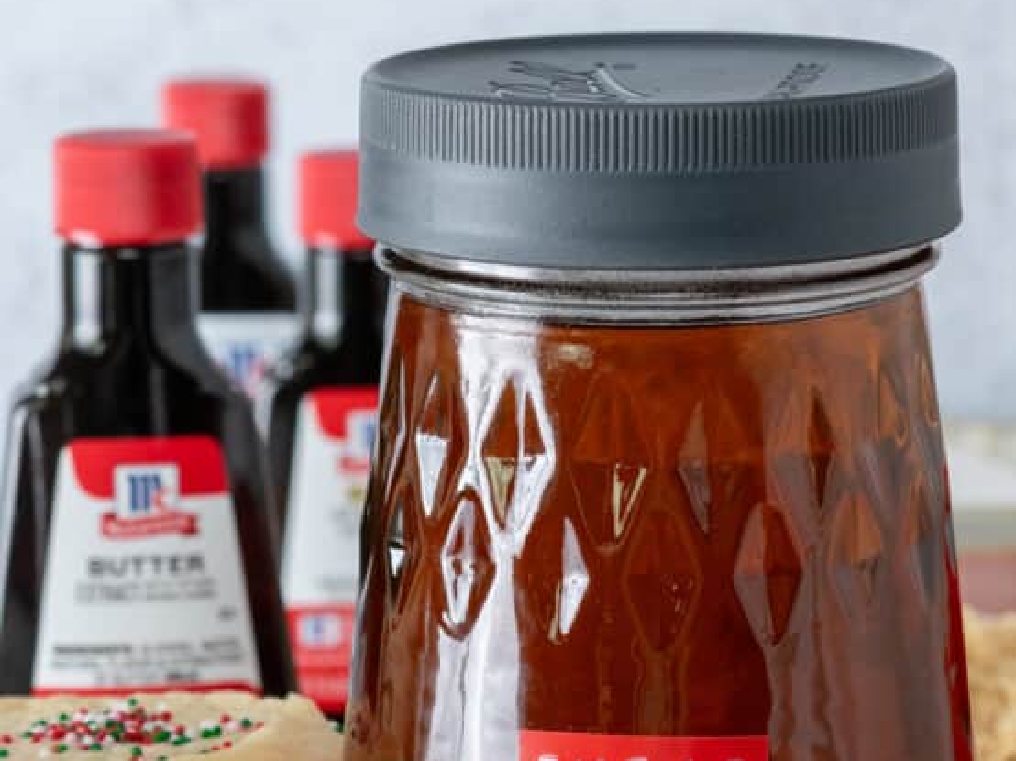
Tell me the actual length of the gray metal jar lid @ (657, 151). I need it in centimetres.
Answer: 6.9 cm
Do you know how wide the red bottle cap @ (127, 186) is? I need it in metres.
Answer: 0.022 m
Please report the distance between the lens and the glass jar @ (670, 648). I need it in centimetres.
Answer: 48.3 cm
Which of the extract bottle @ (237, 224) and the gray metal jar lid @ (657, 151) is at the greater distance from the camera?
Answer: The extract bottle
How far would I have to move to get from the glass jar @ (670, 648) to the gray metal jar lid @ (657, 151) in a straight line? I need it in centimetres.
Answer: 6.0 cm
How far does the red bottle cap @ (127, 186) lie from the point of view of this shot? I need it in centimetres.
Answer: 60.7 cm
